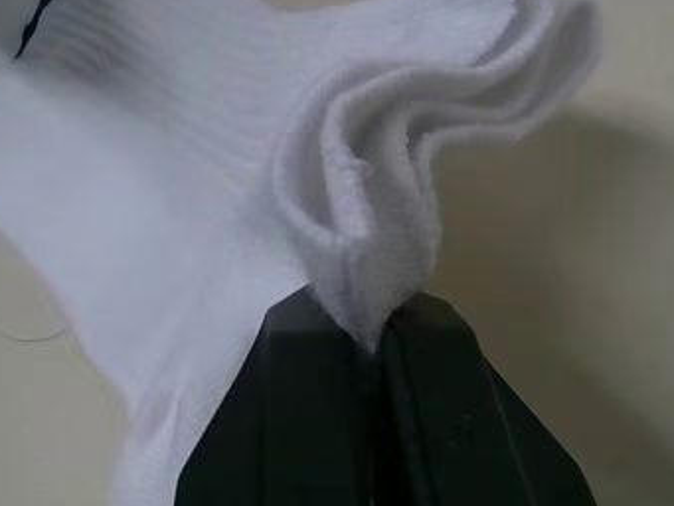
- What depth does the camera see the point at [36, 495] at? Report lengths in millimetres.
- 156 mm
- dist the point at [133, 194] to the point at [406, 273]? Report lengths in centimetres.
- 10 cm
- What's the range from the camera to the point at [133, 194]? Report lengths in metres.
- 0.17 m
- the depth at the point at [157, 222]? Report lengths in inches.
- 6 in
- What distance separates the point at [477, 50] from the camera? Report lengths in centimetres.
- 10 cm
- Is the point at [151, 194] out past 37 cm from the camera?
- No
